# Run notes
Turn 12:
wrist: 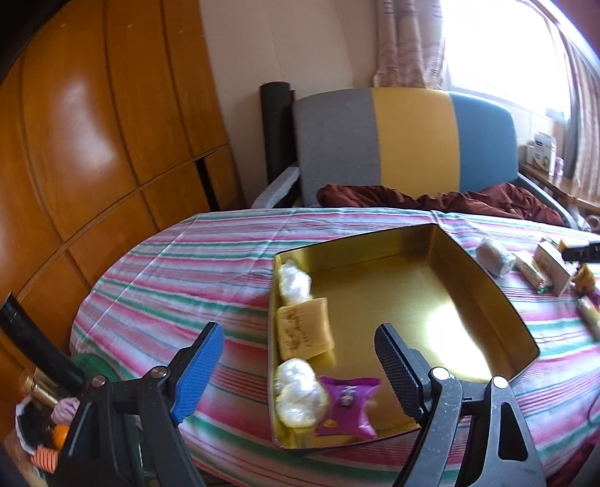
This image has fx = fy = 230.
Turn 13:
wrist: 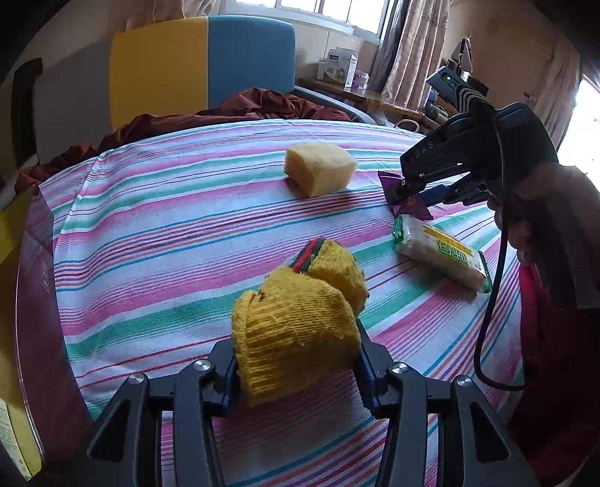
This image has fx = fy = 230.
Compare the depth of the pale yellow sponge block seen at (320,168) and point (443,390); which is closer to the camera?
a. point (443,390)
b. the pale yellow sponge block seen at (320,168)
a
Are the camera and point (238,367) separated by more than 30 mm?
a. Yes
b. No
a
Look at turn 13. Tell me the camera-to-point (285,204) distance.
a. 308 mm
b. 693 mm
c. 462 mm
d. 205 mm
d
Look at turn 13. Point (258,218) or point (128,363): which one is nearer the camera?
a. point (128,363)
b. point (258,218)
a
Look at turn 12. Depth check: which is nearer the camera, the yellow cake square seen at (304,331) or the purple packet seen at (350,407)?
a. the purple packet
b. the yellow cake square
a
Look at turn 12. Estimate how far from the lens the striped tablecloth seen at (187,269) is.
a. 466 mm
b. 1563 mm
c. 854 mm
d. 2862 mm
a
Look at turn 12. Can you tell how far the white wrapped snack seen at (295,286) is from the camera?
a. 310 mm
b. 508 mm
a
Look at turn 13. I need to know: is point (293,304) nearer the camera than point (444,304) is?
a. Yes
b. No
a
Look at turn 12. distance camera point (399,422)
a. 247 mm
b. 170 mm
b
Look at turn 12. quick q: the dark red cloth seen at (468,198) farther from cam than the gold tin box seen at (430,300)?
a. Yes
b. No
a
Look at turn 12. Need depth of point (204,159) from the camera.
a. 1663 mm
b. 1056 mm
b
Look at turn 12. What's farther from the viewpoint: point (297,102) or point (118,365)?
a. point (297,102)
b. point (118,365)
a
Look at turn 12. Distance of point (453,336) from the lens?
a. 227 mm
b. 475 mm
a
